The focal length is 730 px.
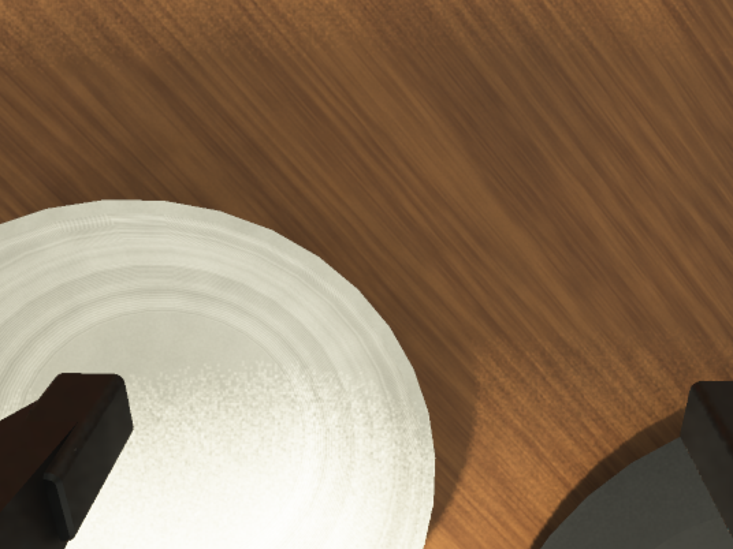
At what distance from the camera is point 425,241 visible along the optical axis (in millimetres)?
210

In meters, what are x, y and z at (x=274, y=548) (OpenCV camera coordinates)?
(-0.027, 0.080, 0.213)

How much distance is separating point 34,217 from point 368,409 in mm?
94

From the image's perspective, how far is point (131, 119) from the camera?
195 millimetres

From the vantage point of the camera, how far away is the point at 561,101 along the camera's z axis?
20.8 centimetres

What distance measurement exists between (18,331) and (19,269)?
21 millimetres

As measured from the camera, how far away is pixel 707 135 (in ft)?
0.706

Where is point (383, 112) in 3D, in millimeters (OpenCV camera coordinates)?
(5, -45, 203)

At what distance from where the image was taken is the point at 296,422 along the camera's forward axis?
211 millimetres

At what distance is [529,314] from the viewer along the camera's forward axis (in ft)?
0.715

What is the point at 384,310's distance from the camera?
8.36 inches

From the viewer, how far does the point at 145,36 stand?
0.192m
